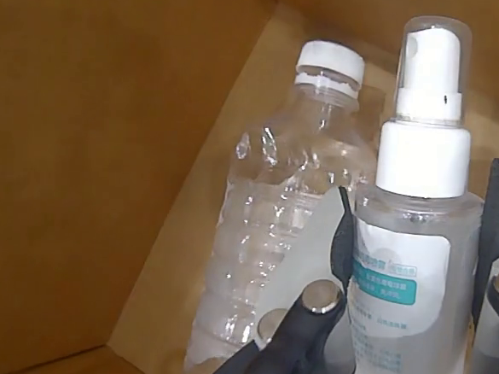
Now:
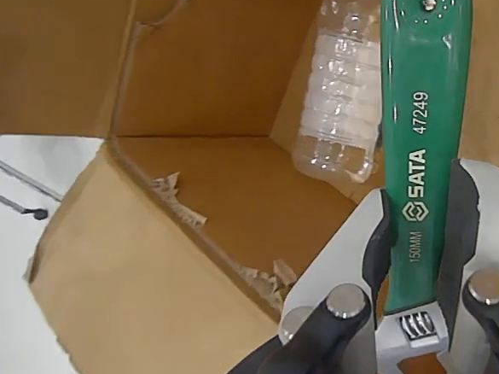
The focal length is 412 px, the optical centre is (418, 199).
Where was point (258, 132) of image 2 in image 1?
[88, 346]
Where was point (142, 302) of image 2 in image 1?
out of view
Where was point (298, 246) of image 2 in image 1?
out of view
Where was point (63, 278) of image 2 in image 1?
out of view
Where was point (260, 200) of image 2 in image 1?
out of view
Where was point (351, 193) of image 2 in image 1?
out of view
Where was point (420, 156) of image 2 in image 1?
out of view
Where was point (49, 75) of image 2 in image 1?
out of view
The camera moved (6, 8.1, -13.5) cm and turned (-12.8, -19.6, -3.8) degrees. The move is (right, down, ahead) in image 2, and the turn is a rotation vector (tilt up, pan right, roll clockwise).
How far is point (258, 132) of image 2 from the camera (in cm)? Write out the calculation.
Same point in image 1: (88, 346)
Lens distortion: too large to triangulate
Estimated depth ~ 40.7 cm
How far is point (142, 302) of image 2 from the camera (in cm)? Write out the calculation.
Same point in image 1: out of view, so can't triangulate
Estimated depth ~ 25.3 cm
